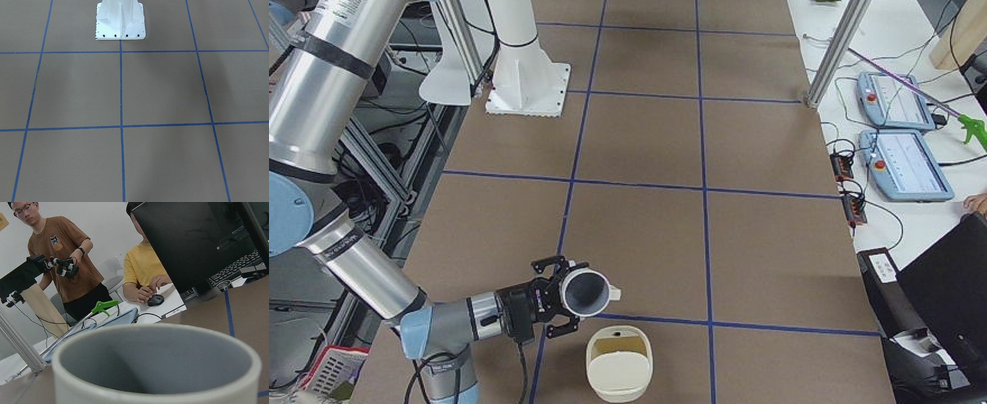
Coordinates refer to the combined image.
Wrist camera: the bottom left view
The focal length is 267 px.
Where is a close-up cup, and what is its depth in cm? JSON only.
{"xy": [154, 378], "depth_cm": 15.4}
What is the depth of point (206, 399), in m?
0.086
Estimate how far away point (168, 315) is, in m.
0.975
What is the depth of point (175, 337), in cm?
14.7
